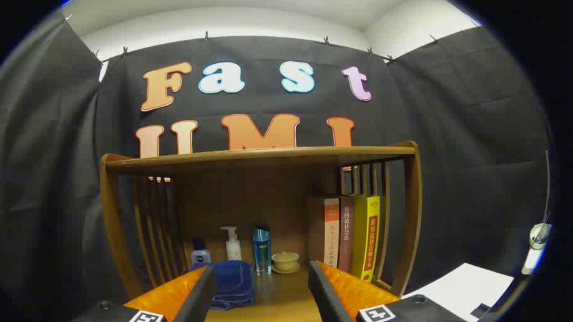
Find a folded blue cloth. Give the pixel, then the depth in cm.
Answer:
[233,283], 38.4 cm

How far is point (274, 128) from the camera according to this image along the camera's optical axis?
864mm

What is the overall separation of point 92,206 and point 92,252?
0.257 m

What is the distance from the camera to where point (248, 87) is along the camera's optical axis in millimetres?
889

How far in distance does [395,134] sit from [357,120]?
0.291m

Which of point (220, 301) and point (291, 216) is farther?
point (291, 216)

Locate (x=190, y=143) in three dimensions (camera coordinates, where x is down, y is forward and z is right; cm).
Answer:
(-9.2, 78.3, -39.6)

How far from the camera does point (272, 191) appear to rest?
25.61 inches

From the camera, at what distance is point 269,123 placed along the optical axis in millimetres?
876

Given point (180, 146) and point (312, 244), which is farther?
point (180, 146)

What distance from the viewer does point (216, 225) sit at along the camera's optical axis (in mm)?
592

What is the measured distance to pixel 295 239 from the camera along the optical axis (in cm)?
64.2

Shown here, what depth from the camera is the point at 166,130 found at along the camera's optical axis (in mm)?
774

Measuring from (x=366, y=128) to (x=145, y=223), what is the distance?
3.456 feet

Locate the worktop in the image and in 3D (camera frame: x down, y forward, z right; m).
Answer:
[283,312], at (0.383, 0.333, 0.008)

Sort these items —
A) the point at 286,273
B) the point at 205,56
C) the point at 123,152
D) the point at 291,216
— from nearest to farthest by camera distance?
the point at 286,273 < the point at 291,216 < the point at 123,152 < the point at 205,56

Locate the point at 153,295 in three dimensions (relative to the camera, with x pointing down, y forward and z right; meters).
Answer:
(0.082, 0.069, -0.071)

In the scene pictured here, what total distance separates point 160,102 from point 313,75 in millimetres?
773

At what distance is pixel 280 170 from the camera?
26.31 inches
